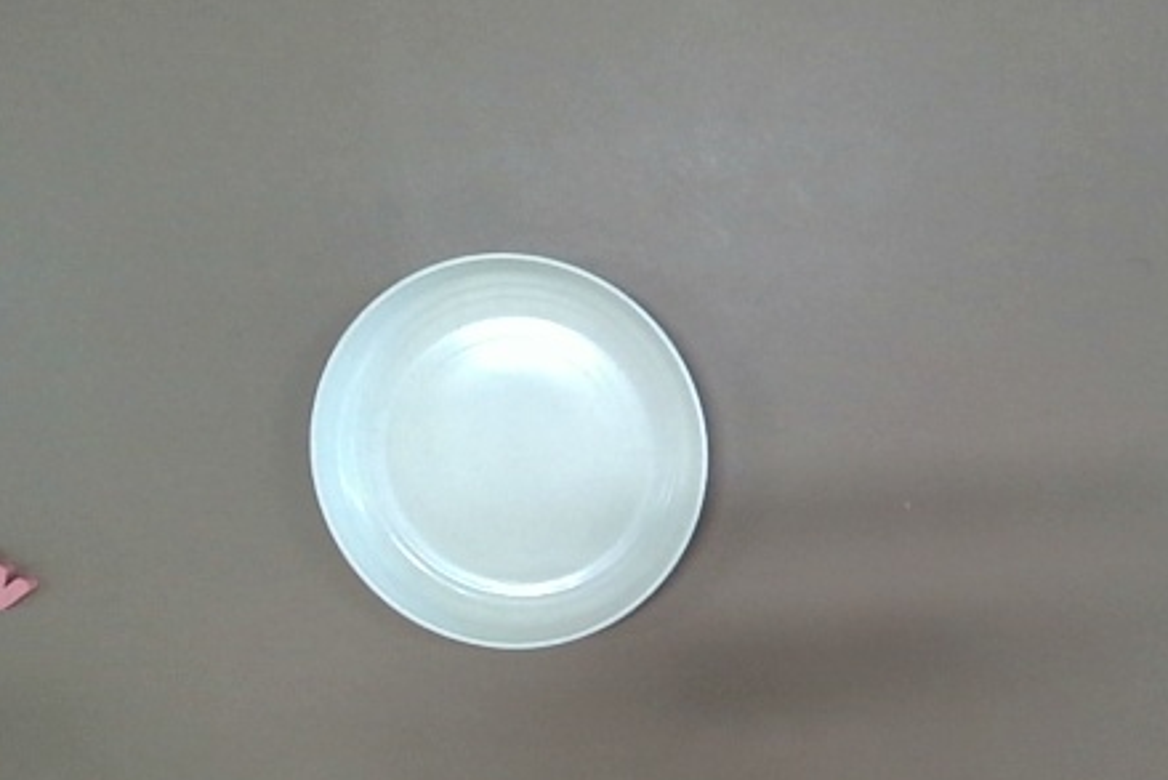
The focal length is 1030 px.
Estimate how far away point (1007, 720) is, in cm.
55.2
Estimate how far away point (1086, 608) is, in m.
0.541
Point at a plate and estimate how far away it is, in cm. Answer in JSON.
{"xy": [512, 448], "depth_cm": 53.3}
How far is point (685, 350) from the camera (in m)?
0.527
